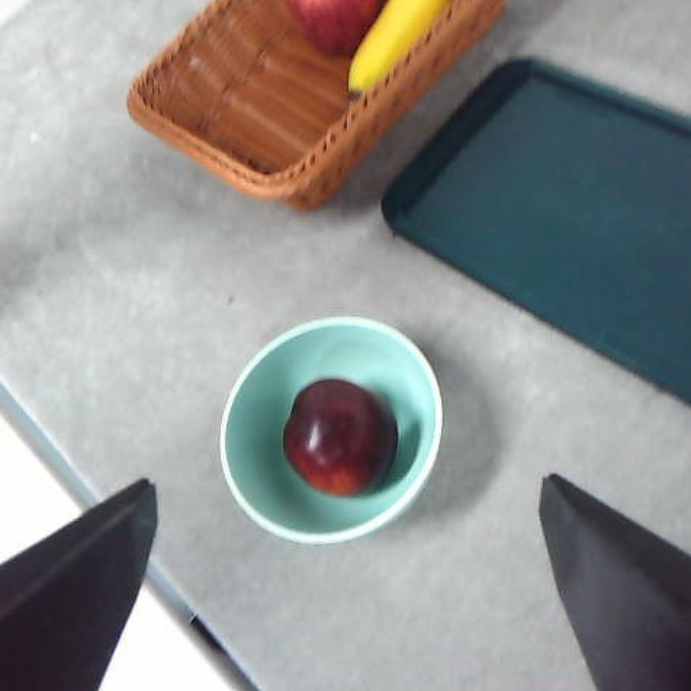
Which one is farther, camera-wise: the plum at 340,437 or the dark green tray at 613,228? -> The dark green tray.
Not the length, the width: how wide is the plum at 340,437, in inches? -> 2.4 inches.
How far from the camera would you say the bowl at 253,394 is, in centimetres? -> 37.9 centimetres.
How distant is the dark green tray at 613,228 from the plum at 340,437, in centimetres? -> 21.2 centimetres.
